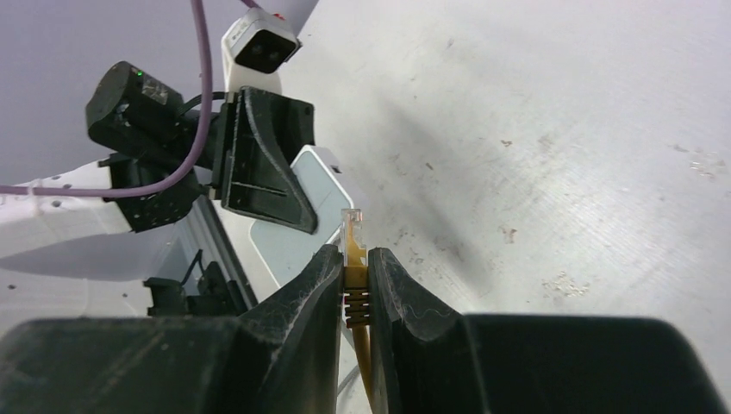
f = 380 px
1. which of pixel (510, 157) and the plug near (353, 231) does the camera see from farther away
pixel (510, 157)
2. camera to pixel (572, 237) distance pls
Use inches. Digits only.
13.3
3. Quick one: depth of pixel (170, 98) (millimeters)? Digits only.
323
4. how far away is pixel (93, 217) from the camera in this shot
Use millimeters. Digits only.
354
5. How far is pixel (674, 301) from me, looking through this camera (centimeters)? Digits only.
28.5
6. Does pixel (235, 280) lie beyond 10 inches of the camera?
yes
